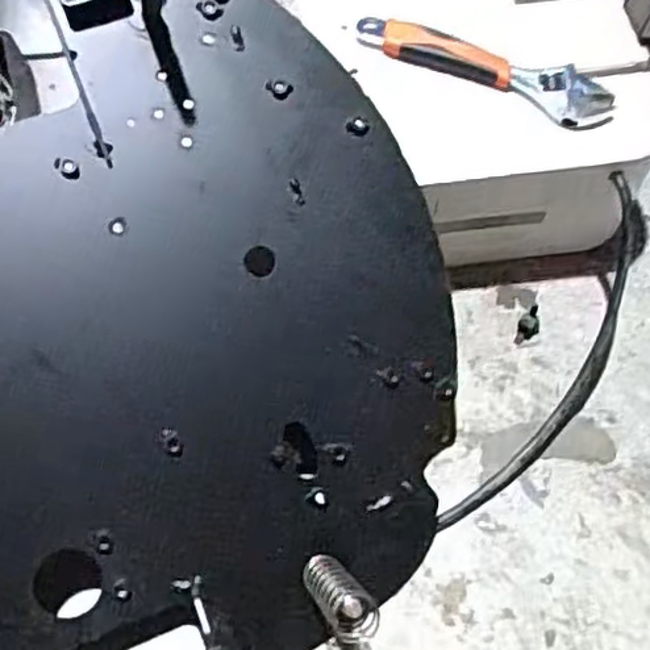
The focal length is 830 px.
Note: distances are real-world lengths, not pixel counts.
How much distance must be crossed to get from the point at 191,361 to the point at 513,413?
0.234 m

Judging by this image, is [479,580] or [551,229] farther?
[551,229]

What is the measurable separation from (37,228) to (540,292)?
366 mm

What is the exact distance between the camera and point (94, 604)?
0.484m

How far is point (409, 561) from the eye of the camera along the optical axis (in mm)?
532

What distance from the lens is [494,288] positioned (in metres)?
0.639

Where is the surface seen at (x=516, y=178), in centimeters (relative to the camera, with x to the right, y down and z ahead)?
(12.9, -9.9, 56.2)

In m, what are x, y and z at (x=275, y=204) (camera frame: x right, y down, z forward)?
(-0.032, -0.077, 0.526)

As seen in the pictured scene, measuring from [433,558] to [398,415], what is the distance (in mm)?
95

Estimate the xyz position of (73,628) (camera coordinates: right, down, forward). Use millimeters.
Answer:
(-147, 177, 483)

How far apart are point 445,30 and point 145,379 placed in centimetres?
33.6

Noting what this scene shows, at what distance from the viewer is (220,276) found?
0.518 metres

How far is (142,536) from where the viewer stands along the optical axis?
49.3cm

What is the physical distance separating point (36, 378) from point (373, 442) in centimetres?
21.1

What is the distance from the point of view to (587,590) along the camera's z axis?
21.09 inches

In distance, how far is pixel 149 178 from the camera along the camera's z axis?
20.28 inches

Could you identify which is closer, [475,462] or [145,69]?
[145,69]

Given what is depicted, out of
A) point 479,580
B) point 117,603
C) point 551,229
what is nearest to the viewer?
point 117,603

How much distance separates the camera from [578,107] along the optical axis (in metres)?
0.573

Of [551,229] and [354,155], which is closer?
[354,155]

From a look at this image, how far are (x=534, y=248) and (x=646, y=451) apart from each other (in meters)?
0.167

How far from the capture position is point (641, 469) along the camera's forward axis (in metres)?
0.573

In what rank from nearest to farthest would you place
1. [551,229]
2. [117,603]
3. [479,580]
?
[117,603], [479,580], [551,229]
